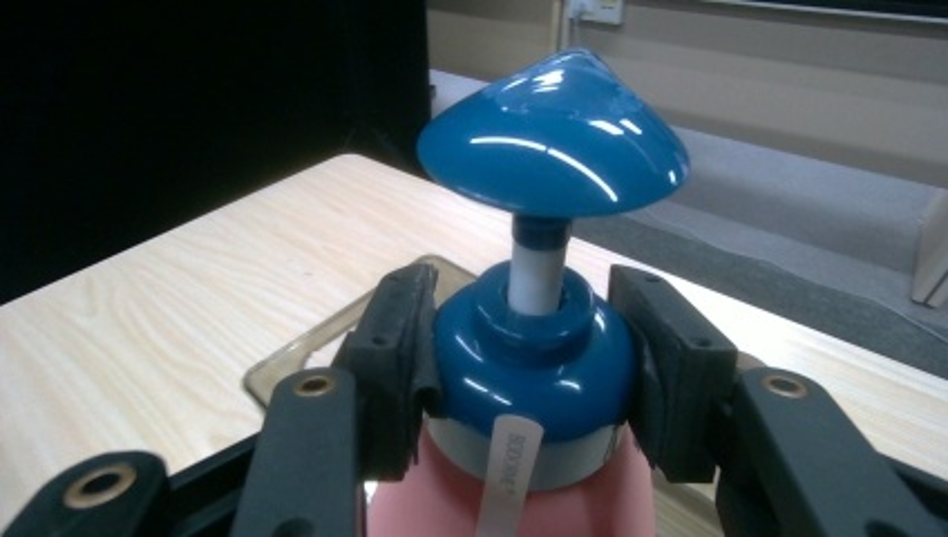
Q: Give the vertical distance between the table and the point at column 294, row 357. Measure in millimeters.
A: approximately 68 millimetres
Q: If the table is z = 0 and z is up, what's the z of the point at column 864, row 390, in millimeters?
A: approximately 0 millimetres
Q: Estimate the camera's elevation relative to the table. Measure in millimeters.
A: approximately 287 millimetres
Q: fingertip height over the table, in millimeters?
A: approximately 213 millimetres
